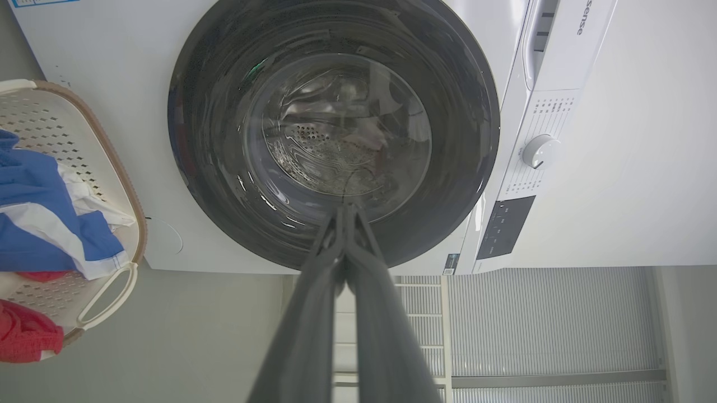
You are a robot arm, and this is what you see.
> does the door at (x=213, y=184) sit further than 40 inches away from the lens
No.
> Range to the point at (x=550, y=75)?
15.2 inches.
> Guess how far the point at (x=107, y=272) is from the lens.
16.4 inches.
